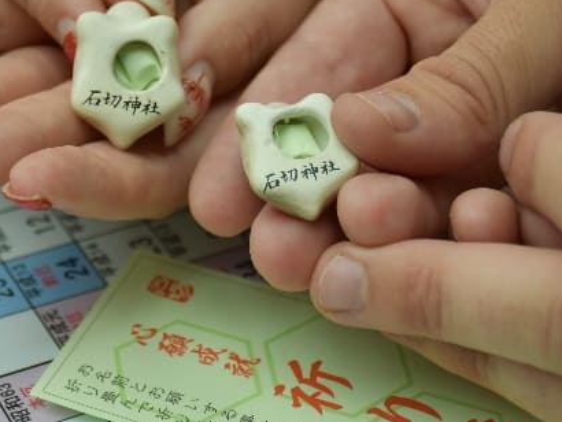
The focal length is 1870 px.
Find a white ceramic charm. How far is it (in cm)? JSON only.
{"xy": [126, 71], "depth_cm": 38.9}
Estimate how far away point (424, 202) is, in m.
0.363
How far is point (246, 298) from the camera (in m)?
0.392
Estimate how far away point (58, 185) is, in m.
0.367
